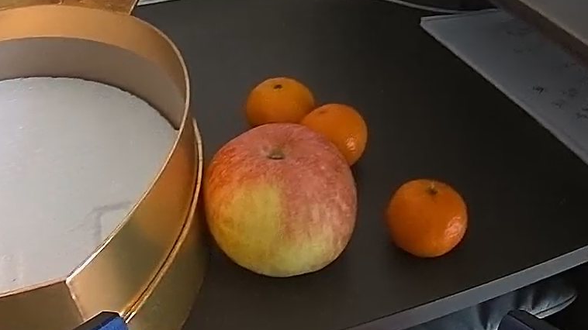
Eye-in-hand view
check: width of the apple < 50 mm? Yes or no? No
